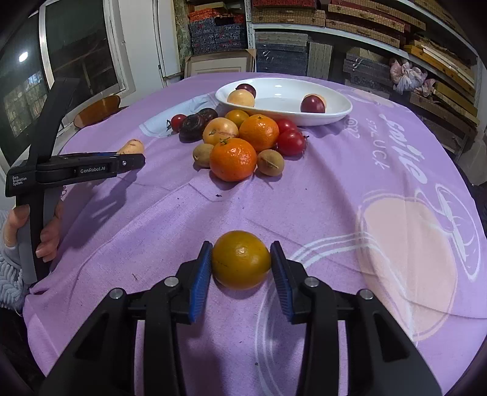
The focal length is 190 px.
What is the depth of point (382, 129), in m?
0.275
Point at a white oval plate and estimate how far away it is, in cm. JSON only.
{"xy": [279, 97], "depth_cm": 35.8}
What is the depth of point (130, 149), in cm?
20.5
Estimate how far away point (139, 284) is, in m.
0.119
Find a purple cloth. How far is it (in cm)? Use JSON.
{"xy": [376, 209], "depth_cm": 15.4}
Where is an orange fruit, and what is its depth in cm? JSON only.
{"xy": [240, 259], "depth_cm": 10.3}
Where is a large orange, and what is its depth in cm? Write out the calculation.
Location: (232, 158)
Endpoints: (209, 159), (256, 159)
Size in pixels = 256 - 209 = 47 px
Physical size: about 4.5 cm
Distance = focal length * physical size / size in pixels = 190 * 4.5 / 47 = 18.2 cm
